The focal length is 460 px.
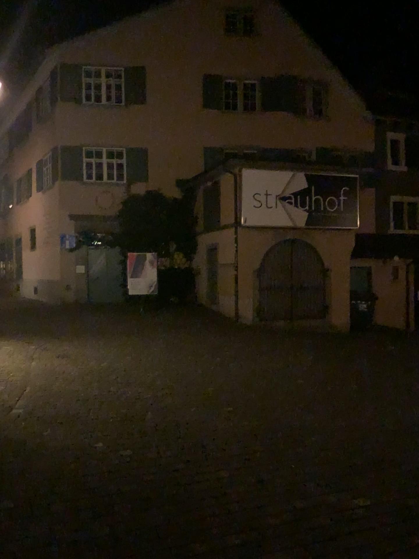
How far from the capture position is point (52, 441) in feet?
12.4

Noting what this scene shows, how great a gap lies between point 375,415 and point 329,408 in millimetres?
463

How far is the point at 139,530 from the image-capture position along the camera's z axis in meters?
2.57

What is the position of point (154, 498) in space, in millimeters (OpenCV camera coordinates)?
(-340, 1423, 2947)

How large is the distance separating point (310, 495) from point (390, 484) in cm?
66

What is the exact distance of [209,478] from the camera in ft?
10.7

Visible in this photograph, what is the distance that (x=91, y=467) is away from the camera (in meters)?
3.34

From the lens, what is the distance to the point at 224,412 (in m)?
4.75

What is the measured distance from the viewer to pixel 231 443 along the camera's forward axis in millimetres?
3945

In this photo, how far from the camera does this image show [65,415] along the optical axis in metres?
4.38

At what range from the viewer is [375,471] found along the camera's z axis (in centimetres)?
351

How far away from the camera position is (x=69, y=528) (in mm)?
2564

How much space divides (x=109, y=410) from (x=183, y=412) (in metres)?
0.74

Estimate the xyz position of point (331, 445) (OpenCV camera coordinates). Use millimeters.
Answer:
(1055, 1474, 3982)

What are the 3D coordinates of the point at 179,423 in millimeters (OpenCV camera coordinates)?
(-278, 1406, 4352)
